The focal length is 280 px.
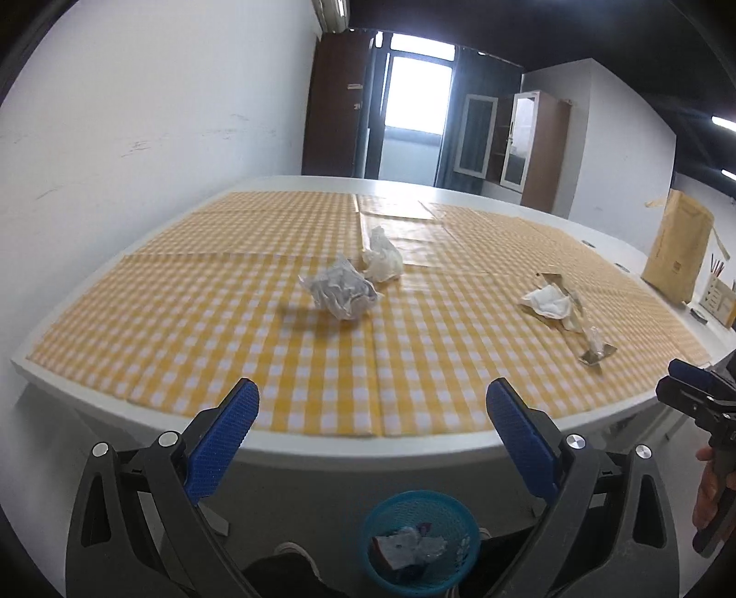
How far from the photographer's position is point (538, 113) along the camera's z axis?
1822 millimetres

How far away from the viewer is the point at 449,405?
19.5 centimetres

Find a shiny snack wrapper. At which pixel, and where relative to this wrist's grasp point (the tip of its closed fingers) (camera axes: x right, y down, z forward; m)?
(590, 340), offset (0.271, 0.009, 0.142)

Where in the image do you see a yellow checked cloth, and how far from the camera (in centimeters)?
(229, 331), 23.7 centimeters

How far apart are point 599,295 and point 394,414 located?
49.3 centimetres

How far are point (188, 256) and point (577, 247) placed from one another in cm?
102.5

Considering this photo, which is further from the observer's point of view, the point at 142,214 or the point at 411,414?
the point at 142,214

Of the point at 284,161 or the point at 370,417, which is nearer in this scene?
the point at 370,417

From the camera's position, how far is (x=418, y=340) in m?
0.26

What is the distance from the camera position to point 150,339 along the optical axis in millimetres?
207

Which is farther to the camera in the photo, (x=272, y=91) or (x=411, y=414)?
(x=272, y=91)

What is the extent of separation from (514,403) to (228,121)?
113.0cm

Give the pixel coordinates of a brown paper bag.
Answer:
(679, 253)

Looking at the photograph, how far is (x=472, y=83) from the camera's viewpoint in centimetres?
249.5

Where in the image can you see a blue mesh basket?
(416,542)

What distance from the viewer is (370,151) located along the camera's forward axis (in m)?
3.12

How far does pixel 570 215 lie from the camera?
2.06m

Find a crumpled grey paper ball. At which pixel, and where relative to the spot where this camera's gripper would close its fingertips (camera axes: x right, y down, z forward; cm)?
(340, 289), offset (-2.7, -4.9, 11.9)

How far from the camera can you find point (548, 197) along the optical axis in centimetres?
224.7

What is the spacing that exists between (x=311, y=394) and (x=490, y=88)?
3868 mm

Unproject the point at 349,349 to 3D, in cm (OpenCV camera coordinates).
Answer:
(-1.9, 3.7, 23.8)

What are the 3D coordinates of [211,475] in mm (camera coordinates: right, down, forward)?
(-49, 53, 66)

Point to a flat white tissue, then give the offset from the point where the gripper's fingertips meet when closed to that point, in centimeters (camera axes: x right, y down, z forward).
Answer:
(547,299), offset (23.8, -4.3, 20.2)
